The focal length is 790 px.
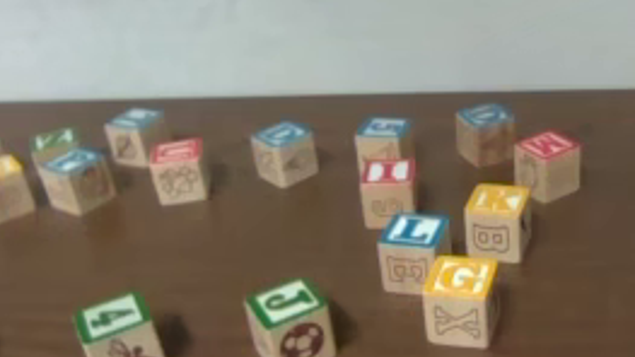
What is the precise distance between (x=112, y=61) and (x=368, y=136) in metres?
0.28

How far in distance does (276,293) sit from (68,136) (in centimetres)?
25.2

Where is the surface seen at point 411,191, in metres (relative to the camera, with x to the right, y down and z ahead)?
(0.054, 0.008, 0.443)

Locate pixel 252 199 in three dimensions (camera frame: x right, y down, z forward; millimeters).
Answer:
(-39, 13, 509)

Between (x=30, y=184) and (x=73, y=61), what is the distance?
0.510 ft

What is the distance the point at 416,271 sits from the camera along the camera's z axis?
0.39 metres

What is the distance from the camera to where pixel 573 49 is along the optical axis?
571 mm

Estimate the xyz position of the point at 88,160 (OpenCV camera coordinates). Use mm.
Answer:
(-138, -11, 521)

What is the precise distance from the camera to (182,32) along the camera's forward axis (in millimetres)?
650

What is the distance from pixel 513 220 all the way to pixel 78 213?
0.28 metres

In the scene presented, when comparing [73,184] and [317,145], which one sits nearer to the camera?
[73,184]

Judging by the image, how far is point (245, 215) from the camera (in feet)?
1.61

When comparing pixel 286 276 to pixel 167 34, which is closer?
pixel 286 276

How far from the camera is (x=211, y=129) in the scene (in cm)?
61.3

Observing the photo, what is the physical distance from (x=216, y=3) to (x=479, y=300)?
37.4 centimetres

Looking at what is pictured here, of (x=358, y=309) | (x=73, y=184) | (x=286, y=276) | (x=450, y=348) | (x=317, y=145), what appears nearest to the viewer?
(x=450, y=348)

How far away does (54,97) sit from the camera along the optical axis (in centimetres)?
71.3

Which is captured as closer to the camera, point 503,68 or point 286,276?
point 286,276

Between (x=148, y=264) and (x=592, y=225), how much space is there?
9.88 inches

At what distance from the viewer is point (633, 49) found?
1.835 ft

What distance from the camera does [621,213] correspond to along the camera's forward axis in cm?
43.1

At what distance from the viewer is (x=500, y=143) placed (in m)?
0.50

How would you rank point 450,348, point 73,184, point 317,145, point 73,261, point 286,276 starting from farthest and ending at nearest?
point 317,145 > point 73,184 > point 73,261 > point 286,276 > point 450,348
